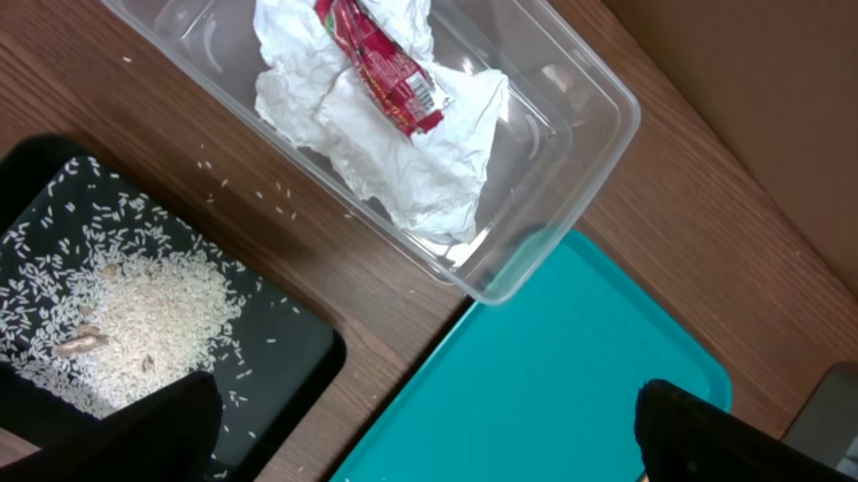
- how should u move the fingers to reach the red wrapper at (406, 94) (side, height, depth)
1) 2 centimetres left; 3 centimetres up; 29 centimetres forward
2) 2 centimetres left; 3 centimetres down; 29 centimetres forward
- 1
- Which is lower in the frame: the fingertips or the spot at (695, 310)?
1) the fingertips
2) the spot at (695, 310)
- 1
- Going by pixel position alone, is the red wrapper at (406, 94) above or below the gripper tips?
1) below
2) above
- 2
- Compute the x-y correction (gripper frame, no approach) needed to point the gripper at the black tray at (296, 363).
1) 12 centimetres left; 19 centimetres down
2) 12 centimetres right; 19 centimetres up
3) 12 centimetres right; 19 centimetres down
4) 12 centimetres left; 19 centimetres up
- 1
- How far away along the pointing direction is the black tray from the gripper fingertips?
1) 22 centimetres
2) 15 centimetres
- 1
